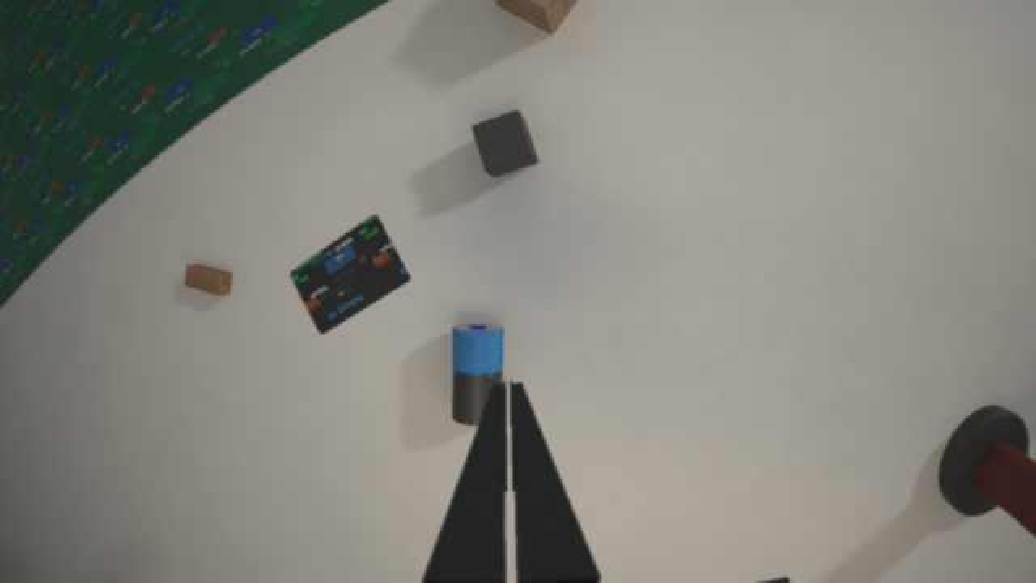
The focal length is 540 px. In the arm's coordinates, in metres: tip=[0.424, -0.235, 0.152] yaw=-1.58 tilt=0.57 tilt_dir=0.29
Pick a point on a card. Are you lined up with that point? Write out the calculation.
Card: at (350, 274)
Where the gripper would land: (566, 304)
Gap right in the picture ≈ -0.153 m
Gap up in the picture ≈ 0.021 m
Picture right, in the arm's axes = (cos(yaw), sin(yaw)) = (cos(-1.58), sin(-1.58)) = (-0.009, -1.000)
Picture up, in the arm's axes = (-sin(yaw), cos(yaw)) = (1.000, -0.009)
Move = gap right · picture right + gap up · picture up = -0.153 · (-0.009, -1.000) + 0.021 · (1.000, -0.009) = (0.022, 0.153) m
Goal = tip + move = (0.424, -0.235) + (0.022, 0.153) = (0.446, -0.082) m
Distance to move = √(0.022² + 0.153²) = 0.155 m
Lined up (within 0.02 m)? 0.155 ≥ 0.02, so no
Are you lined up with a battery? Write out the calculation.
Battery: at (475, 370)
Where the gripper would land: (566, 304)
Gap right in the picture ≈ -0.054 m
Gap up in the picture ≈ -0.037 m
Picture right, in the arm's axes = (cos(yaw), sin(yaw)) = (cos(-1.58), sin(-1.58)) = (-0.009, -1.000)
Picture up, in the arm's axes = (-sin(yaw), cos(yaw)) = (1.000, -0.009)
Move = gap right · picture right + gap up · picture up = -0.054 · (-0.009, -1.000) + (-0.037) · (1.000, -0.009) = (-0.037, 0.054) m
Goal = tip + move = (0.424, -0.235) + (-0.037, 0.054) = (0.387, -0.181) m
Distance to move = √((-0.037)² + 0.054²) = 0.065 m
Lined up (within 0.02 m)? 0.065 ≥ 0.02, so no
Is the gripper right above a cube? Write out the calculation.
Cube: at (505, 144)
Where the gripper would land: (566, 304)
Gap right in the picture ≈ -0.033 m
Gap up in the picture ≈ 0.100 m
Picture right, in the arm's axes = (cos(yaw), sin(yaw)) = (cos(-1.58), sin(-1.58)) = (-0.009, -1.000)
Picture up, in the arm's axes = (-sin(yaw), cos(yaw)) = (1.000, -0.009)
Move = gap right · picture right + gap up · picture up = -0.033 · (-0.009, -1.000) + 0.100 · (1.000, -0.009) = (0.100, 0.032) m
Goal = tip + move = (0.424, -0.235) + (0.100, 0.032) = (0.524, -0.203) m
Distance to move = √(0.100² + 0.032²) = 0.105 m
Lined up (within 0.02 m)? 0.105 ≥ 0.02, so no
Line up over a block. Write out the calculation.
Block: at (208, 279)
Where the gripper would land: (566, 304)
Gap right in the picture ≈ -0.277 m
Gap up in the picture ≈ 0.019 m
Picture right, in the arm's axes = (cos(yaw), sin(yaw)) = (cos(-1.58), sin(-1.58)) = (-0.009, -1.000)
Picture up, in the arm's axes = (-sin(yaw), cos(yaw)) = (1.000, -0.009)
Move = gap right · picture right + gap up · picture up = -0.277 · (-0.009, -1.000) + 0.019 · (1.000, -0.009) = (0.021, 0.277) m
Goal = tip + move = (0.424, -0.235) + (0.021, 0.277) = (0.445, 0.042) m
Distance to move = √(0.021² + 0.277²) = 0.278 m
Lined up to begin with (within 0.02 m)? 0.278 ≥ 0.02, so no
